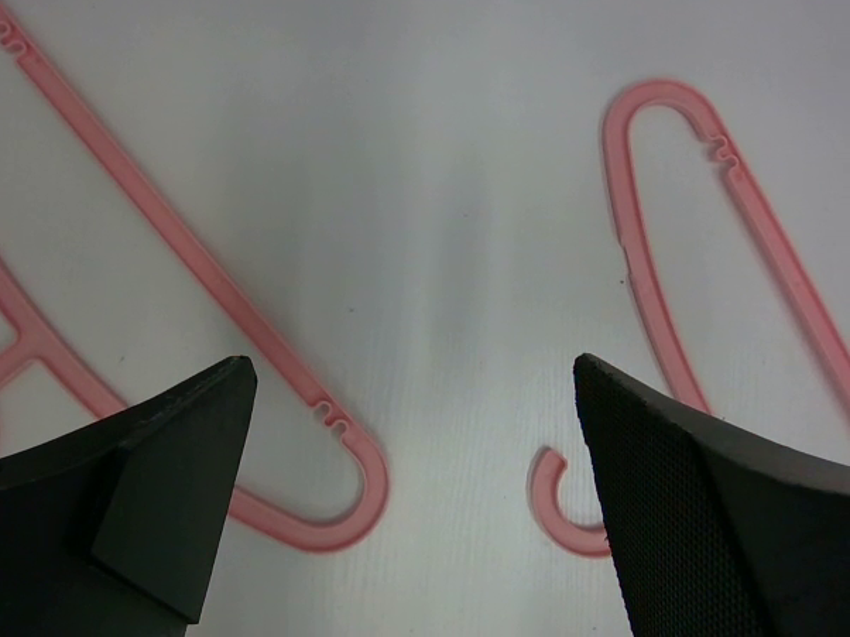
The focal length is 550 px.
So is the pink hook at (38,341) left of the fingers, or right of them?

Left

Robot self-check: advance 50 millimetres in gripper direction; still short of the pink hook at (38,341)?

Yes

